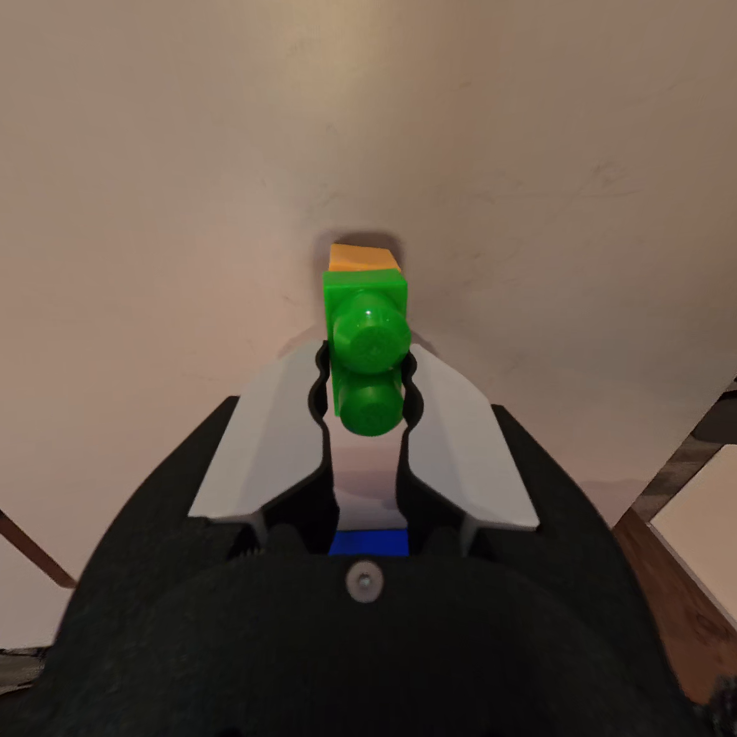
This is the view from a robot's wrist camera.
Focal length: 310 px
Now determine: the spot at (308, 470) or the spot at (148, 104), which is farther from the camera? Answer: the spot at (148, 104)
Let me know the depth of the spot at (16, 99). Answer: 0.123 meters
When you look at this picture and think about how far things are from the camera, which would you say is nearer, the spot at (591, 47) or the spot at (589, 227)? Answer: the spot at (591, 47)
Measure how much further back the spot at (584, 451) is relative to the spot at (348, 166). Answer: 0.125 meters
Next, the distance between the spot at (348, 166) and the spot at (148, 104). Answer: 0.084 meters
